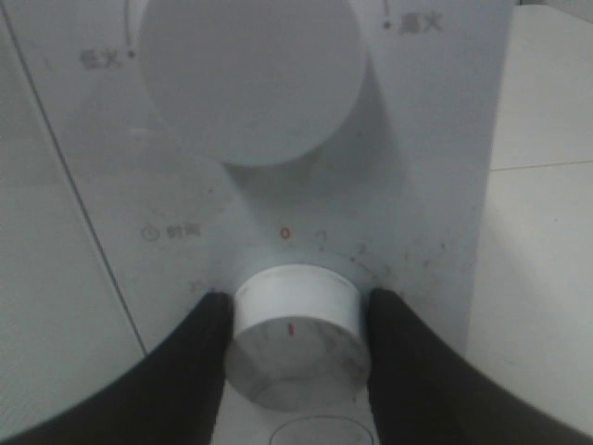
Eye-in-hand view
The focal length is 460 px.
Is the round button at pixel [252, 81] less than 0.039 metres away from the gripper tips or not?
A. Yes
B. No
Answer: B
